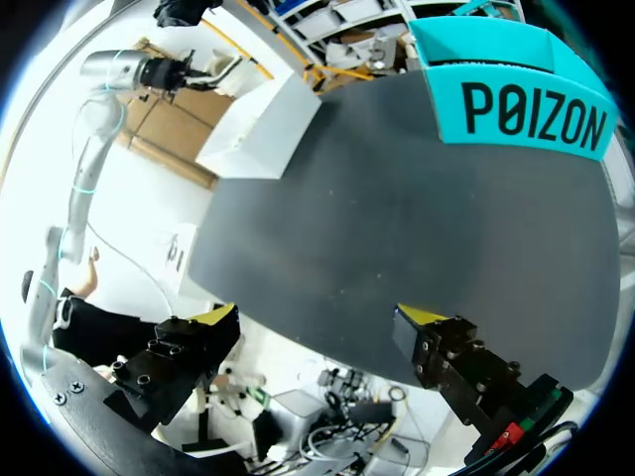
### Please tell me the depth of point x=366, y=401 as seen from the camera.
Maybe 72.0 cm.

### How far does point x=410, y=403 lie from the point of view of this shot?
It's roughly 63.0 cm from the lens.

### depth of point x=359, y=192
Maybe 36.6 cm.

### Need the farther of point x=332, y=366 and point x=179, y=241 from the camera.
Probably point x=179, y=241.

### does the camera sit more than 10 cm from point x=475, y=124
(yes/no)
Yes

### I want to know how far point x=402, y=316 is from the camera.
About 9.6 cm.

